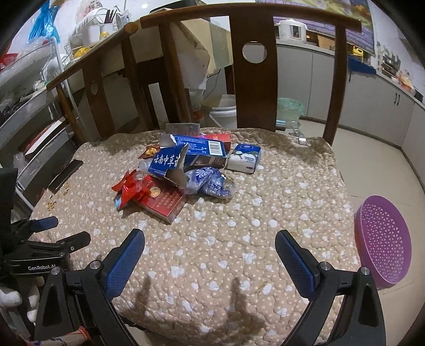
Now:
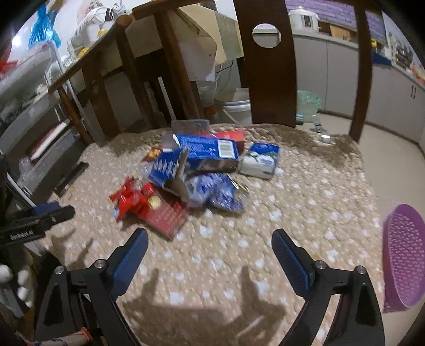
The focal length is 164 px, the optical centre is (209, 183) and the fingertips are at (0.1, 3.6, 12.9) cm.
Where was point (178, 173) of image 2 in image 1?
[179, 164]
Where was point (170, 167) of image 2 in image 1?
[172, 159]
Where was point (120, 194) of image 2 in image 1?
[122, 185]
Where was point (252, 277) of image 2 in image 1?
[241, 249]
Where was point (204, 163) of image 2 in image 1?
[197, 159]
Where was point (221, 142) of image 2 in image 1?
[211, 142]
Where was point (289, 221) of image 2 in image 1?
[269, 206]
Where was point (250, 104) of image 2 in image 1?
[236, 110]
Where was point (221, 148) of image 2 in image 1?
[211, 147]
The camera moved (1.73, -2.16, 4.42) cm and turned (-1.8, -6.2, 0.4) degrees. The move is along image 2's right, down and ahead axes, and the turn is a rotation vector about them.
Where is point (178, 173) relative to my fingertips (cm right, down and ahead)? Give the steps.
Match in image 1: (179, 164)
Lens distortion: small
Without the rotation = (179, 164) rotated by (1.8, 6.2, -0.4) degrees = (197, 159)
Shift in x = 197 - 178 = 19 px
Pixels from centre = 197 - 209 = -12 px
Depth = (focal length · move right - pixels from centre · move ahead) / shift = (164 · 1.73 - (-12) · 4.42) / 19 = (283.72 - (-53.04)) / 19 = 336.76 / 19 = 17.7 cm
Right of the camera = (x - centre x) · depth / focal length = (178 - 209) · 17.7 / 164 = -3.3 cm
Down from the camera = (y - centre y) · depth / focal length = (173 - 183) · 17.7 / 164 = -1.1 cm
From the fingertips = (right, down, depth) - fingertips = (-3.3, -1.1, 17.7) - (0.1, 3.6, 12.9) = (-3.4, -4.7, 4.8) cm
Between the fingers? no
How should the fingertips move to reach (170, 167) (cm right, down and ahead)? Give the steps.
Match in image 1: (172, 159)
Lens distortion: small
Without the rotation = (172, 159) rotated by (1.8, 6.2, -0.4) degrees = (190, 154)
Shift in x = 190 - 170 = 20 px
Pixels from centre = 190 - 209 = -19 px
Depth = (focal length · move right - pixels from centre · move ahead) / shift = (164 · 1.73 - (-19) · 4.42) / 20 = (283.72 - (-83.98)) / 20 = 367.7 / 20 = 18.4 cm
Right of the camera ≈ -4.5 cm
Down from the camera ≈ -1.9 cm
From the fingertips = (right, down, depth) - fingertips = (-4.5, -1.9, 18.4) - (0.1, 3.6, 12.9) = (-4.6, -5.5, 5.5) cm
Between the fingers? no
